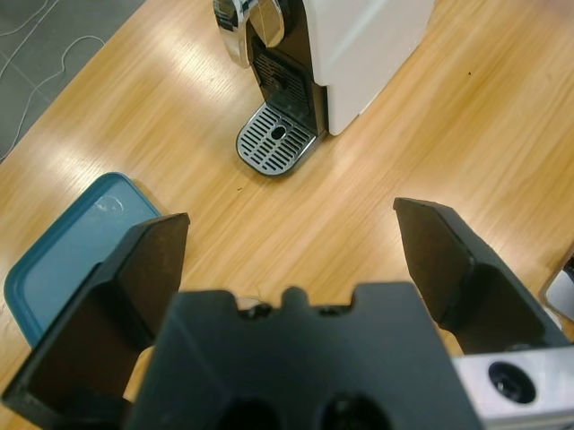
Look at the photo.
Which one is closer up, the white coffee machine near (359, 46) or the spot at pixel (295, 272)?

white coffee machine near (359, 46)

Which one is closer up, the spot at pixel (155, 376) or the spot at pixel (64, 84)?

spot at pixel (155, 376)

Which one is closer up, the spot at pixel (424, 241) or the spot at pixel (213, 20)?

spot at pixel (424, 241)

